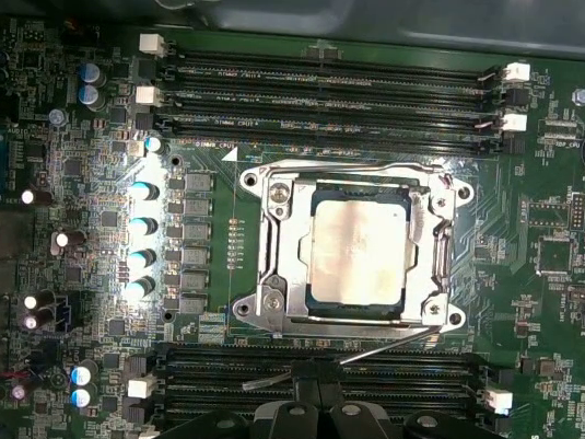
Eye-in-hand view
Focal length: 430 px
[INFO] depth of the thin lever @ (384, 349): 19.3 centimetres
[INFO] deeper object, the green motherboard @ (215, 164) vs point (354, 432): The green motherboard @ (215, 164)
[INFO] point (476, 21) z distance from camera: 16.7 centimetres
